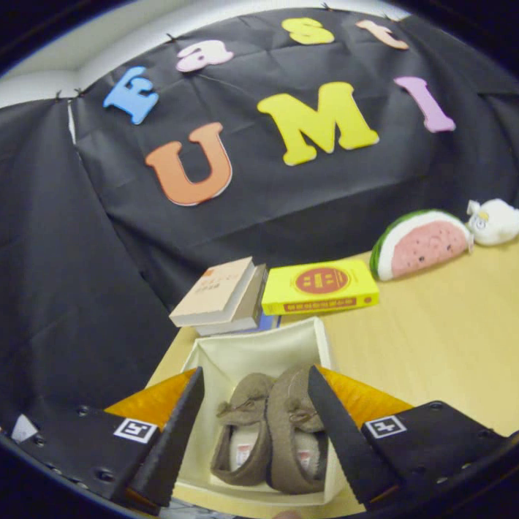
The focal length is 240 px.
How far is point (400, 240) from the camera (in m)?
0.50
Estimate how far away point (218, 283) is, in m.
0.64
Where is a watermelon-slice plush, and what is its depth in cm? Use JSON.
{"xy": [427, 236], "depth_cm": 46.8}
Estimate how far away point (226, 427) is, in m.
0.28
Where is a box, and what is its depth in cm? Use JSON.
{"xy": [233, 355], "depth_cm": 32.4}
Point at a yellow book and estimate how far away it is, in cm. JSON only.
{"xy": [330, 286], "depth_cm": 52.5}
